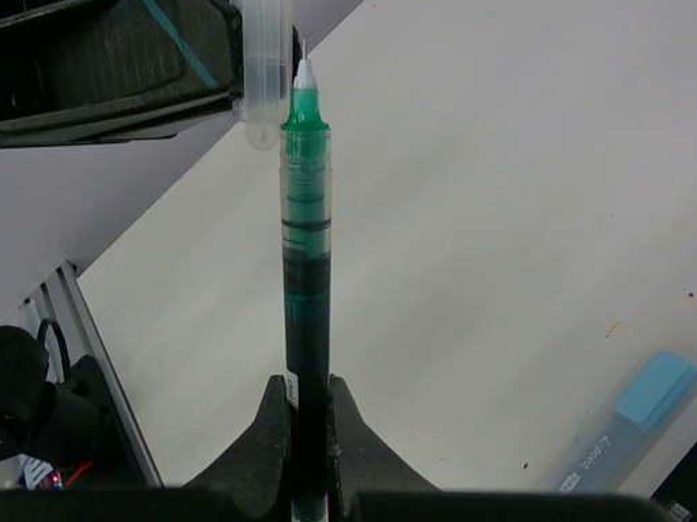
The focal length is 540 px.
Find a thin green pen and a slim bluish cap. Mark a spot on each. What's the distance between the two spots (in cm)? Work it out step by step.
Thin green pen: pixel (304, 151), depth ≈ 9.3 cm
Slim bluish cap: pixel (669, 376), depth ≈ 27.4 cm
Offset across the image ≈ 19.3 cm
Depth offset = 27.4 − 9.3 = 18.1 cm
Straight-line distance = √(offset across the image² + depth offset²) = √(19.3² + 18.1²) = 26.5 cm
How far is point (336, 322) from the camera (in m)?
0.425
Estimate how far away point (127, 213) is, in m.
0.720
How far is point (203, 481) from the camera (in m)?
0.081
